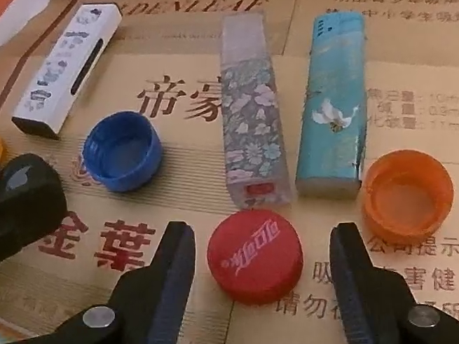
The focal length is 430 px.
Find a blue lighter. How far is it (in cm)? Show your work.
Position in the image: (333, 127)
Opposite edges: (306, 100), (366, 107)
Apparent span = √((366 − 306)² + (107 − 100)²) = 60 px
Physical span ≈ 2.2 cm
Distance from the camera = focal length × physical span ÷ apparent span = 430 × 2.2 ÷ 60 = 15.8 cm
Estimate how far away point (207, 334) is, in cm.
12.4
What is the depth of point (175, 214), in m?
0.15
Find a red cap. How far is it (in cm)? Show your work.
Position in the image: (256, 260)
Opposite edges: (229, 216), (282, 296)
Apparent span = √((282 − 229)² + (296 − 216)²) = 96 px
Physical span ≈ 3.0 cm
Distance from the camera = focal length × physical span ÷ apparent span = 430 × 3.0 ÷ 96 = 13.4 cm
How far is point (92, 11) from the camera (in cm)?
20.9
